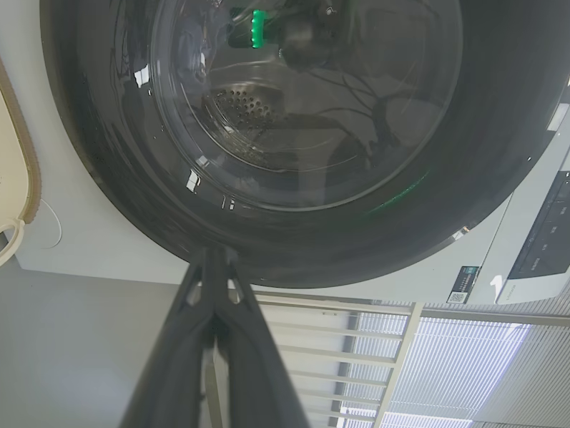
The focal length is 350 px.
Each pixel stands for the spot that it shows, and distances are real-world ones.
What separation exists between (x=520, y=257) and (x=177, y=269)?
0.40 m

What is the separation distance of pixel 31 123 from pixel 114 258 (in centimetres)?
19.7

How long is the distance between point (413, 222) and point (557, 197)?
0.14 meters

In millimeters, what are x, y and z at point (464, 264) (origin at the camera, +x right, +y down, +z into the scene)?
(198, 55, 428)

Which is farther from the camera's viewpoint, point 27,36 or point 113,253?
point 113,253

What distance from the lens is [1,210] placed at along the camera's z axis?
1.052ft

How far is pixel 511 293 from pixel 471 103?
25.8cm

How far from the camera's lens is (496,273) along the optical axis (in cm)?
43.6

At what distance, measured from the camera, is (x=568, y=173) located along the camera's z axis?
362mm

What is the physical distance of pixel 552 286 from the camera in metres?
0.45

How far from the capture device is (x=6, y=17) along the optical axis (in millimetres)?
267

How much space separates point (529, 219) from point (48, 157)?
51.3 cm

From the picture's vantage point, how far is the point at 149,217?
0.35 metres

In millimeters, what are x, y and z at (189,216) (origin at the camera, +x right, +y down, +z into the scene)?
(-99, 3, 357)

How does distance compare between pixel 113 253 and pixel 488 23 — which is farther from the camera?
pixel 113 253

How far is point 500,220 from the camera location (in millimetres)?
391

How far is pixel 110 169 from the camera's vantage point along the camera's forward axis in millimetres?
316

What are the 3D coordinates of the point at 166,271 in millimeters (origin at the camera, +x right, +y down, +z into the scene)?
(-155, 77, 448)

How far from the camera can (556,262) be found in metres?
0.43

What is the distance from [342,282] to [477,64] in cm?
23.7
